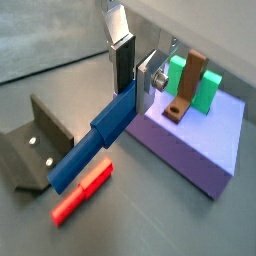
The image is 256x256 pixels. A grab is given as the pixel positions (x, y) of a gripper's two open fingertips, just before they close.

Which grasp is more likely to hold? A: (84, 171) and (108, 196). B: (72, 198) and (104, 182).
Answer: A

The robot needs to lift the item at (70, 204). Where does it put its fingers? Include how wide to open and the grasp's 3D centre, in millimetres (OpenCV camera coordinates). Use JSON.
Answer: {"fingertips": [[77, 181], [95, 205]], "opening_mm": 41, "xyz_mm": [-58, 72, 229]}

